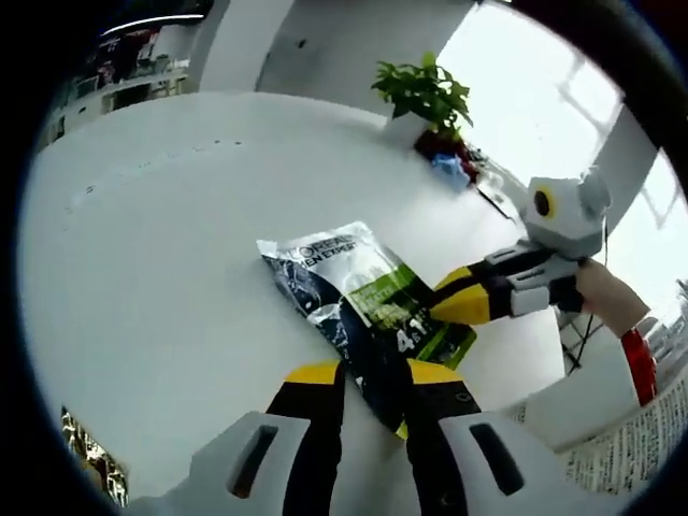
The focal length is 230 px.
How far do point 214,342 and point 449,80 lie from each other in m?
0.890

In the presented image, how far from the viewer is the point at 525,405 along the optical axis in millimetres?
91

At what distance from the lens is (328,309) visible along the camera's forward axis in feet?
0.472

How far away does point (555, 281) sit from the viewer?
12.9 cm

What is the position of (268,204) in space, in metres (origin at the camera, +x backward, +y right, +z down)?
(-0.194, -0.092, -0.057)

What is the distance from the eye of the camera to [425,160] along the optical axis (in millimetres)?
670

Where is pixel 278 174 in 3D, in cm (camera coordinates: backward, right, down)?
(-23.8, -10.3, -10.6)

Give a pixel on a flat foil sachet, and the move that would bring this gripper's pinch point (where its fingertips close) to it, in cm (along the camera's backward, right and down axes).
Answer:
(362,304), offset (-3.5, 0.0, -2.3)

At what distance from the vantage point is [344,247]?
0.194 meters

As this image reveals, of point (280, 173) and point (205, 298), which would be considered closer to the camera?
point (205, 298)

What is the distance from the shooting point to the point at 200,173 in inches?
7.14

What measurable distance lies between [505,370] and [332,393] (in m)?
0.189

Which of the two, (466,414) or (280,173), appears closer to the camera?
(466,414)

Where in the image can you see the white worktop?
[161,269]

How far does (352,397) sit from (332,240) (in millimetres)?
128

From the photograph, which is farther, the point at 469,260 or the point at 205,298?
the point at 469,260

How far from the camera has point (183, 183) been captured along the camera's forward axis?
0.529 ft

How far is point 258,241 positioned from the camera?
0.157 metres

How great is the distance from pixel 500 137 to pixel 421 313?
2169 millimetres
